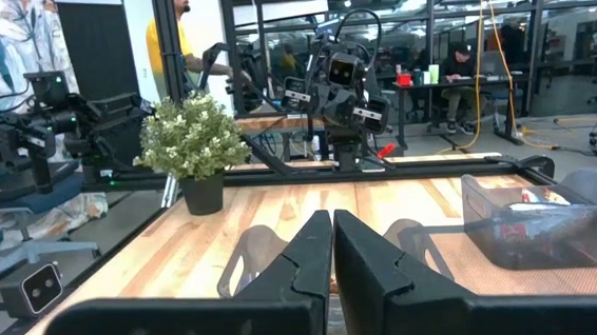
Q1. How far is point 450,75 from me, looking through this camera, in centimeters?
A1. approx. 441.8 centimeters

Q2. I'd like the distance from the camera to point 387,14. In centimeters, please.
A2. approx. 442.1 centimeters

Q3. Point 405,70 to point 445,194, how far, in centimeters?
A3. approx. 417.2 centimeters

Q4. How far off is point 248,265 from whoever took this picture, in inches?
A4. approx. 14.6 inches

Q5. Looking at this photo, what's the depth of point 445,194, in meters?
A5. approx. 0.648 meters

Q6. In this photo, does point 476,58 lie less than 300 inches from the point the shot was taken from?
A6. yes

